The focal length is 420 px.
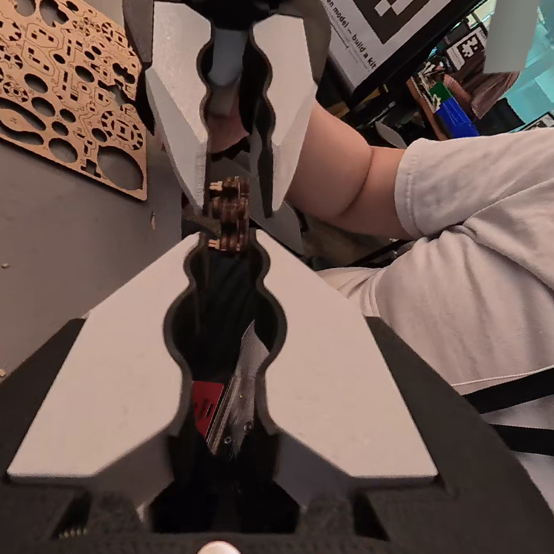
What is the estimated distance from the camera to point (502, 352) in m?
0.314

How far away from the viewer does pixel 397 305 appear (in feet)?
1.212

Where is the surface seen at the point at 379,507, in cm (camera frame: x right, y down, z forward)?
(1.4, 3.3, 6.2)

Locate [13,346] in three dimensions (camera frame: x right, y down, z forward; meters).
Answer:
(-0.104, 0.028, 0.156)

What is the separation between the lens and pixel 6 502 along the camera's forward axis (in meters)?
0.057

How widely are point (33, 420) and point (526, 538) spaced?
0.075 metres

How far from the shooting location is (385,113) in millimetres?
2936

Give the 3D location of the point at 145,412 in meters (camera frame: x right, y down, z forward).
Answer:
(-0.023, 0.024, 0.072)

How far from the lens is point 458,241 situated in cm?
38.1

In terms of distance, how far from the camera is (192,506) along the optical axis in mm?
186

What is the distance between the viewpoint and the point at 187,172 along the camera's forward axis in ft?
0.510

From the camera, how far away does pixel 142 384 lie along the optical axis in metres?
0.077

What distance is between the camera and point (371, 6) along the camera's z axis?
26.75 inches
